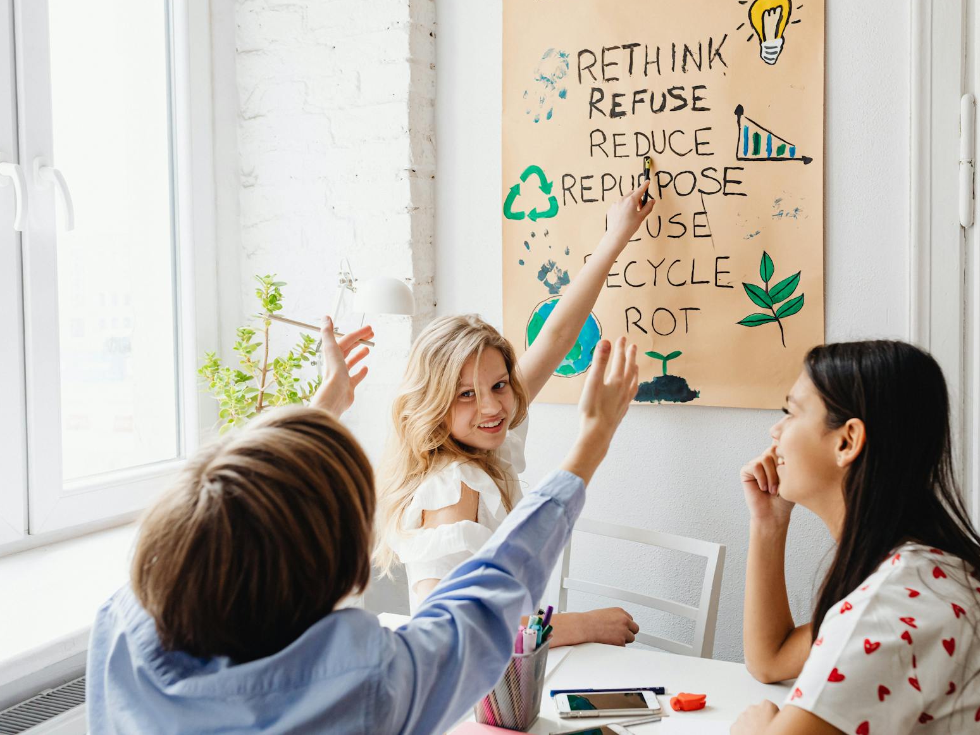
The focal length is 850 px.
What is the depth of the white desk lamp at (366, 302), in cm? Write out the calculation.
Edges: (263, 315), (411, 289)
Physical size across the view ≈ 32.4 cm
Apparent size = √((411 - 263)² + (315 - 289)²) = 150 px
Depth = focal length · physical size / apparent size = 850 · 32.4 / 150 = 183.6 cm
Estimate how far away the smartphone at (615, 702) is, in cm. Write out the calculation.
Edges: (556, 705), (658, 702)
Physical size across the view ≈ 15.1 cm
Apparent size = √((658 - 556)² + (705 - 702)²) = 102 px
Depth = focal length · physical size / apparent size = 850 · 15.1 / 102 = 125.8 cm
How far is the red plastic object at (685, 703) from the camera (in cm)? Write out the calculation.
Edges: (669, 702), (707, 702)
Physical size across the view ≈ 5.5 cm
Apparent size = 707 - 669 = 38 px
Depth = focal length · physical size / apparent size = 850 · 5.5 / 38 = 123.0 cm
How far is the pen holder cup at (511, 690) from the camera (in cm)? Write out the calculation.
Edges: (542, 643), (528, 730)
Physical size across the view ≈ 12.2 cm
Apparent size = √((542 - 528)² + (730 - 643)²) = 88 px
Depth = focal length · physical size / apparent size = 850 · 12.2 / 88 = 117.8 cm
